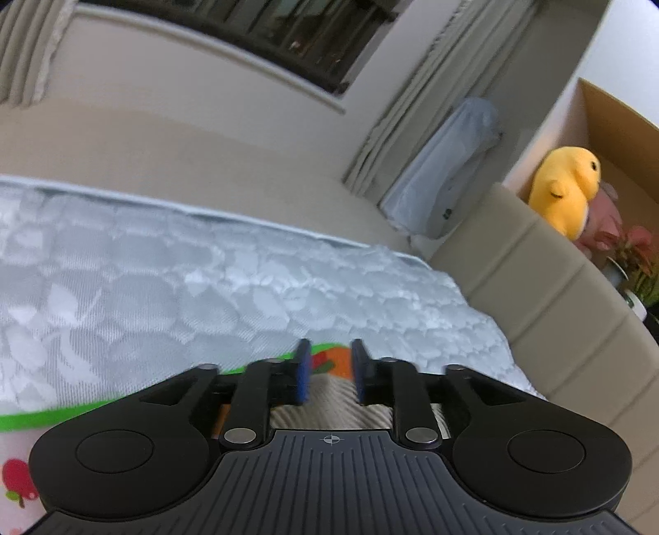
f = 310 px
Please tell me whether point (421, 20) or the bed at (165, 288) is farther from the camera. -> Point (421, 20)
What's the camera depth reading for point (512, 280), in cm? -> 73.2 cm
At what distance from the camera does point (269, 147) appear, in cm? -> 130.7 cm
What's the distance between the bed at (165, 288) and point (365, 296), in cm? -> 31.7 cm
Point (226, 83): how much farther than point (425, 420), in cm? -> 94.5 cm
